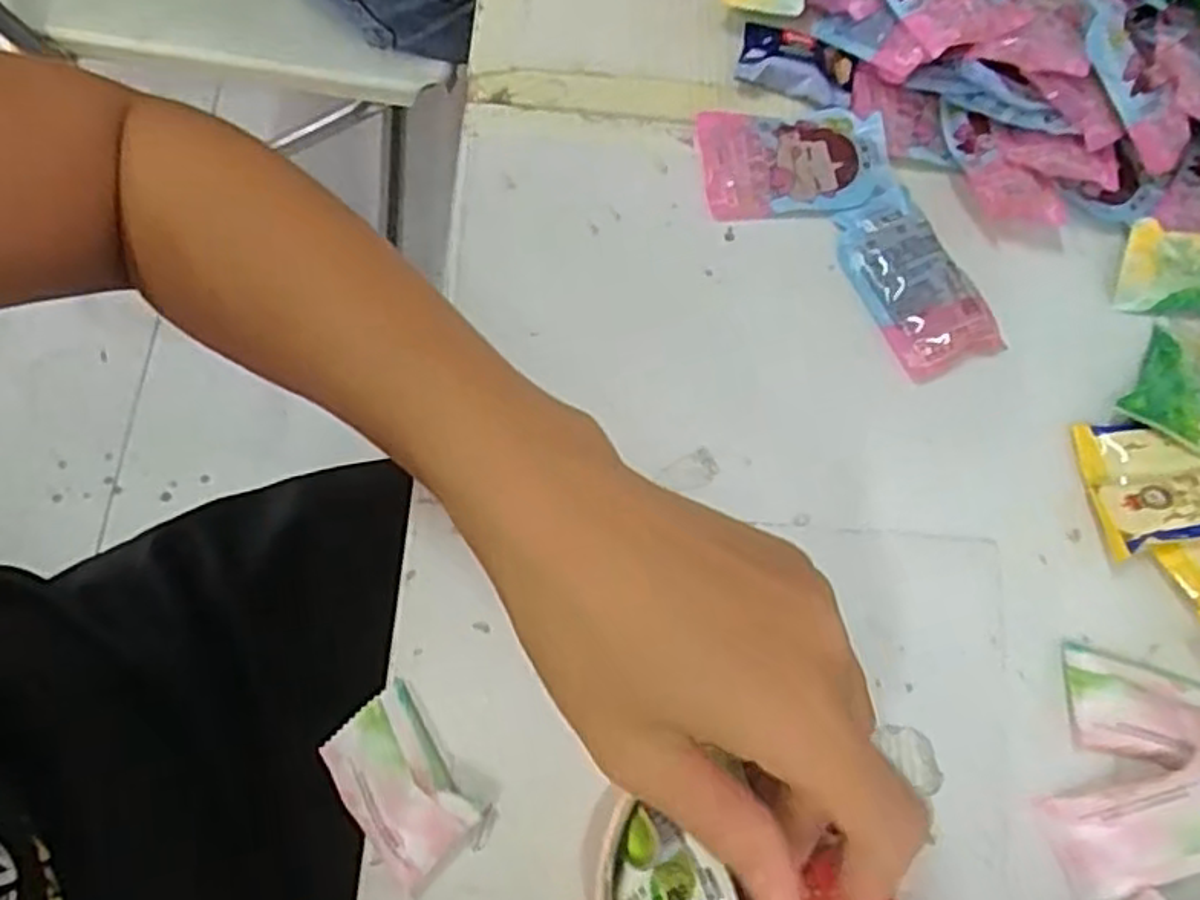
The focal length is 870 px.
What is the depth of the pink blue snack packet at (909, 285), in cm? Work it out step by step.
Edges: (865, 205), (960, 362)
Actual size ≈ 8.0 cm
Size in pixels = √((960 - 865)² + (362 - 205)²) = 184 px
Distance from the camera = focal length · actual size / size in pixels = 870 · 8.0 / 184 = 37.8 cm
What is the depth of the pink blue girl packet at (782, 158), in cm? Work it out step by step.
Edges: (700, 165), (889, 162)
Actual size ≈ 8.5 cm
Size in pixels = √((889 - 700)² + (165 - 162)²) = 189 px
Distance from the camera = focal length · actual size / size in pixels = 870 · 8.5 / 189 = 39.1 cm
